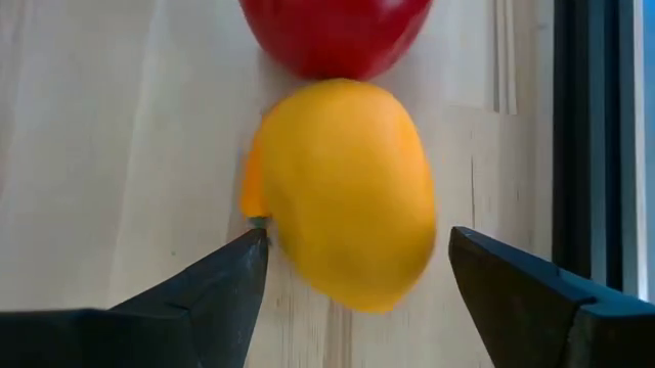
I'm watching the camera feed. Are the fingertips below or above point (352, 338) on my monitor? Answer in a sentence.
In the picture, the fingertips are above point (352, 338).

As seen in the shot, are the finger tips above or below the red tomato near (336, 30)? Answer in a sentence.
In the shot, the finger tips are below the red tomato near (336, 30).

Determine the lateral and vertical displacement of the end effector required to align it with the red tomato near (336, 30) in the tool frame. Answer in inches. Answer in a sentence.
In the tool frame, pointing the fingers straight at the red tomato near (336, 30) calls for a shift of 0.4 in to the left and 2.5 in up.

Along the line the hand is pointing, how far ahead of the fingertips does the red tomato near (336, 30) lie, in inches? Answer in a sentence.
To be level with the red tomato near (336, 30), the gripper must still advance 0.6 in.

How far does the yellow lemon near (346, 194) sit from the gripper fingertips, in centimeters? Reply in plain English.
Straight-line range from the fingertips to the yellow lemon near (346, 194): 2.0 cm.

